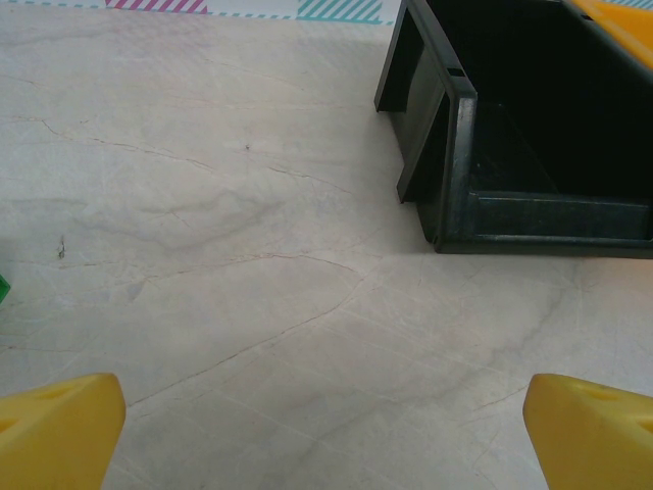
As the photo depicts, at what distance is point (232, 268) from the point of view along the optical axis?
18.6 cm

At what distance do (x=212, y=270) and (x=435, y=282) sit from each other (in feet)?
0.352

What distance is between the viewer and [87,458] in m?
0.081

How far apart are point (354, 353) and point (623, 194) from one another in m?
0.166

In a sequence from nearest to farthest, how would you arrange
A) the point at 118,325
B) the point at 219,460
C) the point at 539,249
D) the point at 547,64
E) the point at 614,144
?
the point at 219,460, the point at 118,325, the point at 539,249, the point at 614,144, the point at 547,64

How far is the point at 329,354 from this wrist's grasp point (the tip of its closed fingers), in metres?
0.074

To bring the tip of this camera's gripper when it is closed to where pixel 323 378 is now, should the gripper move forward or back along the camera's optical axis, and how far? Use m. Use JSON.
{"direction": "forward", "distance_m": 0.066}

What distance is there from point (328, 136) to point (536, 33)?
0.162 m

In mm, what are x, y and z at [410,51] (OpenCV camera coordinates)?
(53, -116, 236)

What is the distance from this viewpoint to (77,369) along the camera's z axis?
0.148m

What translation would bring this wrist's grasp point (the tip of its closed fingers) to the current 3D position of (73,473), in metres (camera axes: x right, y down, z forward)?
(-0.048, 0.008, -0.017)

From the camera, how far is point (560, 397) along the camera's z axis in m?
0.081

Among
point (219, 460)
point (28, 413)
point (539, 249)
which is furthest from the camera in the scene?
point (539, 249)

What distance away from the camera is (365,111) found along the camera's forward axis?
28.8 cm

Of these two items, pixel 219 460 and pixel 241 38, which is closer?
pixel 219 460

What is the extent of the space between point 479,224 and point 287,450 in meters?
0.121

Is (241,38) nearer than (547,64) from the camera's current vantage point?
No

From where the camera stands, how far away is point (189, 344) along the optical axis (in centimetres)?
16.0

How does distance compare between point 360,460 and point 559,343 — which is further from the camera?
point 559,343

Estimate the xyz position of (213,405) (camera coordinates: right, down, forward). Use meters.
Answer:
(-0.039, 0.059, 0.147)

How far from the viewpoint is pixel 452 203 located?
0.171 metres

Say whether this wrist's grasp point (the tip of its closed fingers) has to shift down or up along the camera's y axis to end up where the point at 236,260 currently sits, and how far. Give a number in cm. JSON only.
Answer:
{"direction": "up", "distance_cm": 2.8}

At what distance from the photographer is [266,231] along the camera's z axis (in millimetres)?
204

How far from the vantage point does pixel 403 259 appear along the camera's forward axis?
0.204 metres

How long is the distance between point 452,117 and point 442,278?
78 millimetres

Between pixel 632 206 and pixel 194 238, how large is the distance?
8.21 inches

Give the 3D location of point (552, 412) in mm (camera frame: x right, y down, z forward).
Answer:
(49, 35, 83)
